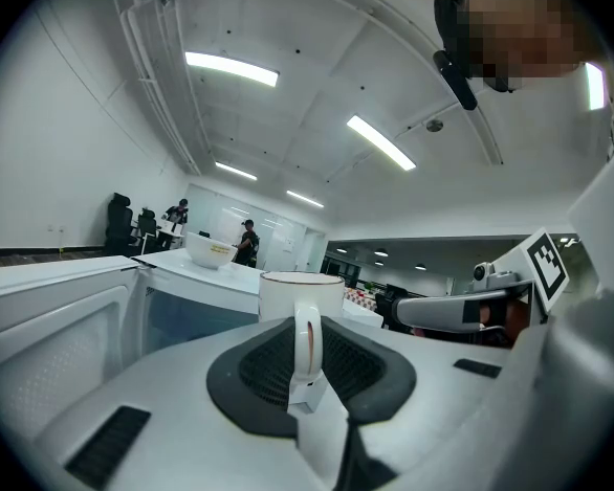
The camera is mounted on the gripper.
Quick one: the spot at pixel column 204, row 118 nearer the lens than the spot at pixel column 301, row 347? Nope
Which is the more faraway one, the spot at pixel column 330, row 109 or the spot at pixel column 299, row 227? The spot at pixel column 299, row 227
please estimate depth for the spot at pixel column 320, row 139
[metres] About 3.15 metres
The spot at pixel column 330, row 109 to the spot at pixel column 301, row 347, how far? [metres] About 3.36 metres
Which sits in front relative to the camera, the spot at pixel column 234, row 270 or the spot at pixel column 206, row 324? The spot at pixel column 234, row 270
